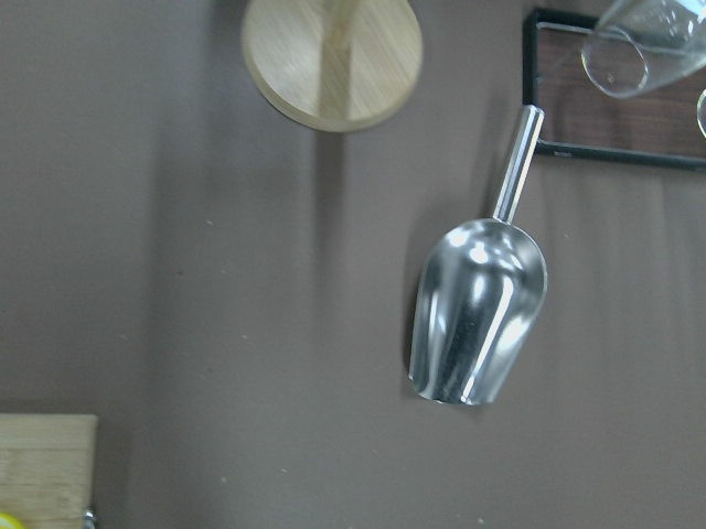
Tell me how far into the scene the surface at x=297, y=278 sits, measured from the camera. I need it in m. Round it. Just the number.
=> 0.40
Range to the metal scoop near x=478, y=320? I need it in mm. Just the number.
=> 394
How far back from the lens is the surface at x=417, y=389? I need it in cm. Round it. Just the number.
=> 39
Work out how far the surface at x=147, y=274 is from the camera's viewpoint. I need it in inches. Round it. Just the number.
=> 15
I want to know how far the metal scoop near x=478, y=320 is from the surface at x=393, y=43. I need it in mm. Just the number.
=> 240
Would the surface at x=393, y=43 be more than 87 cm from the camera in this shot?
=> no
